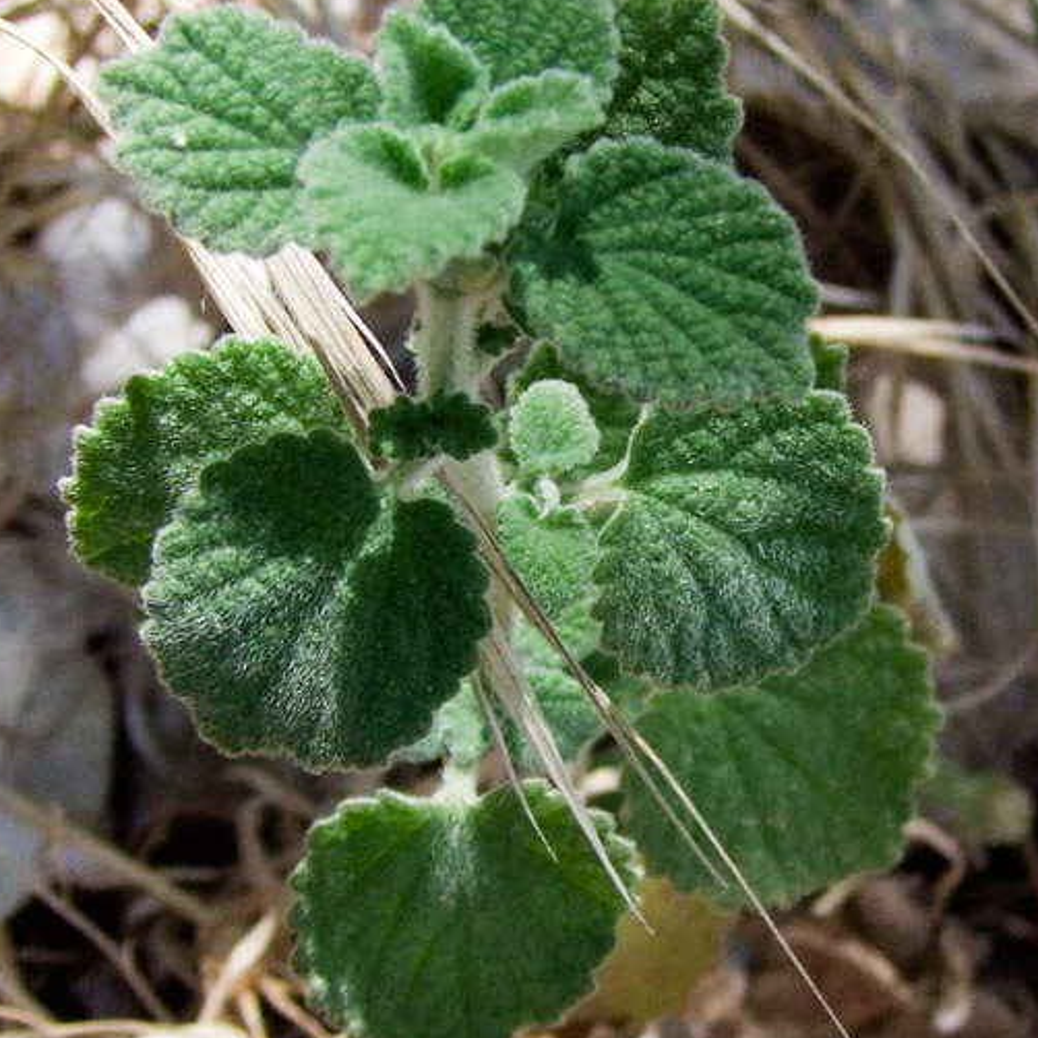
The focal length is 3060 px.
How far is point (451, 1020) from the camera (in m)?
0.303
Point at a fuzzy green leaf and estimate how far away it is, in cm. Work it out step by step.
Position in the image: (449, 919)
Opposite edges: (296, 939), (621, 898)
Span in pixels = sqrt((621 - 296)**2 + (939 - 898)**2) = 328 px
Real span ~ 3.3 cm
Depth = focal length * real span / span in pixels = 3060 * 3.3 / 328 = 30.8 cm
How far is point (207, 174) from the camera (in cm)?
27.5
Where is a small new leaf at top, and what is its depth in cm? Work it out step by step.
Position in the image: (232, 123)
Opposite edges: (139, 185), (340, 48)
Span in pixels = sqrt((340 - 139)**2 + (185 - 48)**2) = 243 px
Real span ~ 2.2 cm
Depth = focal length * real span / span in pixels = 3060 * 2.2 / 243 = 27.7 cm
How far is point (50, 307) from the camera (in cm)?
42.2
